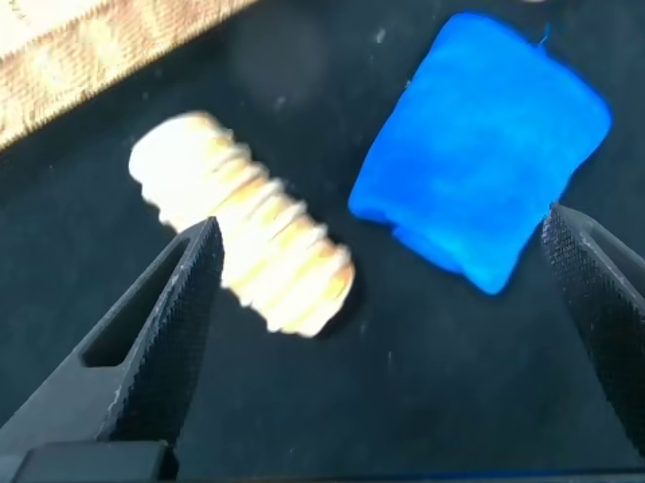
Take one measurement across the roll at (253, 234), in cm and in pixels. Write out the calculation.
Actual span ≈ 14.3 cm
Edge pixels: (151, 132), (334, 315)
Span in the image = sqrt((334 - 151)^2 + (315 - 132)^2) = 259 px
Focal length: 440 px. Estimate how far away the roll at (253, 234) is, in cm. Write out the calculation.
Depth = focal length * actual span / span in the image = 440 * 14.3 / 259 = 24.3 cm
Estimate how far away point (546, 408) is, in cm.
27.8
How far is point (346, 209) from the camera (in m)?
0.277
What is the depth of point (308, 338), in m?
0.264
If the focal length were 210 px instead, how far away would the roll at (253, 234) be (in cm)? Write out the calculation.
Depth = focal length * actual span / span in the image = 210 * 14.3 / 259 = 11.6 cm
